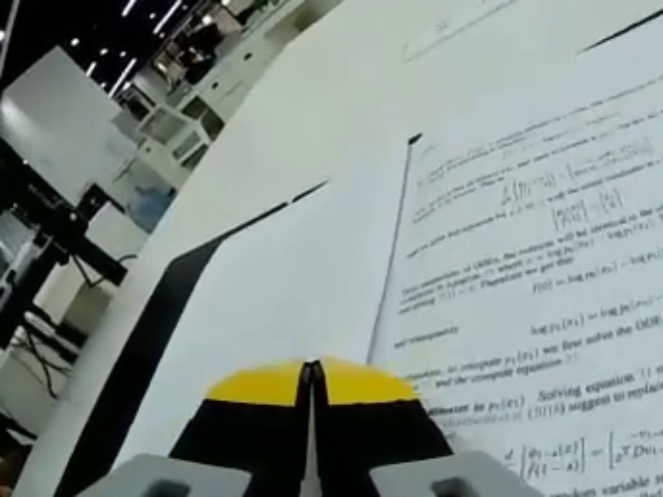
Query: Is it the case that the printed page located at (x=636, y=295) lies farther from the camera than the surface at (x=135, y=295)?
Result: no
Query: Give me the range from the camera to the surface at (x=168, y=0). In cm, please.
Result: 443.7 centimetres
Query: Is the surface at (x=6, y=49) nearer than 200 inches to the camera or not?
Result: yes
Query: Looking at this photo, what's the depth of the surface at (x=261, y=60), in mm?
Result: 2311 millimetres
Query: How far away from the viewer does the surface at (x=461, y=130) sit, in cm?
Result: 18.8 centimetres
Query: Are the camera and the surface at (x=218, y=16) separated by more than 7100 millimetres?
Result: no
